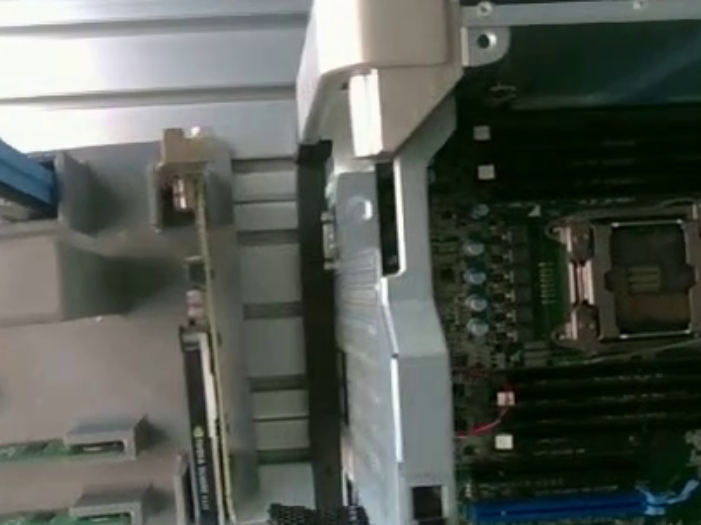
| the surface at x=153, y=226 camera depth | 32.7cm |
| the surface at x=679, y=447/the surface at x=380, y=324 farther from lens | The surface at x=679, y=447 |
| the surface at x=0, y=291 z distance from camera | 21.7cm |
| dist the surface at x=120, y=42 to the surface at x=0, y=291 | 20.2cm |
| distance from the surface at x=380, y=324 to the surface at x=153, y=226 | 15.1cm |
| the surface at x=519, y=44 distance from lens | 26.0cm |
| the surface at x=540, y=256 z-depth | 37.2cm |
